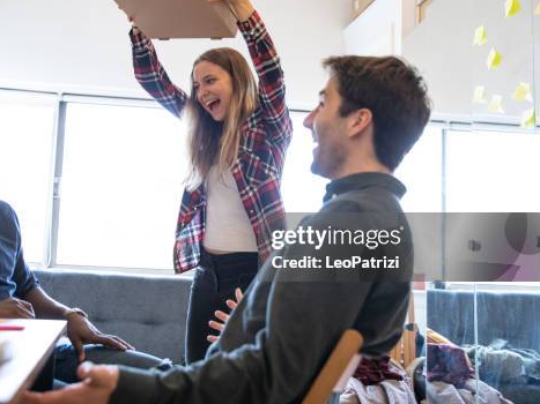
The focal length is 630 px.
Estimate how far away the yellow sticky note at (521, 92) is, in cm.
194.6
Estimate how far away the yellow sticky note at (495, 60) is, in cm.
213.3
